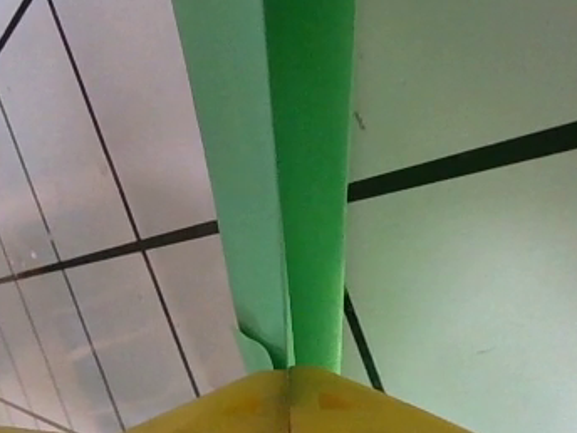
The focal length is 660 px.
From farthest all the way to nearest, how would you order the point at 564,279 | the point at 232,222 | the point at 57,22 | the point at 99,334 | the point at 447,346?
1. the point at 99,334
2. the point at 57,22
3. the point at 232,222
4. the point at 447,346
5. the point at 564,279

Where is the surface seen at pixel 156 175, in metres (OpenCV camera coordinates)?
(-0.041, -0.013, 0.205)

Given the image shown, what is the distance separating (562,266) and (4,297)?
408 millimetres

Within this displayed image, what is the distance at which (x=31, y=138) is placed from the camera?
290 mm

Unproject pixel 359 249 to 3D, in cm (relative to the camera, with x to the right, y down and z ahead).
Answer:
(1.5, 0.7, 14.3)

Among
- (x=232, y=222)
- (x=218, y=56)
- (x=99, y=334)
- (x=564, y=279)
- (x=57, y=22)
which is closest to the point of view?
(x=564, y=279)

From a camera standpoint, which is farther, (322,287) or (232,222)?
(232,222)

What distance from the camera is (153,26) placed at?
0.177 m

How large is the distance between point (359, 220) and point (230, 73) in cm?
4.6

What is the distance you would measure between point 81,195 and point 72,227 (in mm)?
28

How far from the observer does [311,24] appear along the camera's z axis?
12.7 cm

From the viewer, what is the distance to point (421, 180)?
0.403ft

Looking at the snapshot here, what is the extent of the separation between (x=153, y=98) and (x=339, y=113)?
7.9cm

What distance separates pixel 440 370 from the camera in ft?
0.450

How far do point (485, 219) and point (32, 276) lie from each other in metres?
0.306

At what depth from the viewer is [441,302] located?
5.12 inches

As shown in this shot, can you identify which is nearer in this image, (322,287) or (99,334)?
(322,287)

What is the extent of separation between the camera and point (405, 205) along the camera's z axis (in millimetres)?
128

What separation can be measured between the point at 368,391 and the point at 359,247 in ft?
0.204

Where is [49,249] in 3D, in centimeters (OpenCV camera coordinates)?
(-11.6, 1.6, 32.1)

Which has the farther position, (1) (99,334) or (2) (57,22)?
(1) (99,334)

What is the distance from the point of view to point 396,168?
127 mm

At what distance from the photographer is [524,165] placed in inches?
4.14
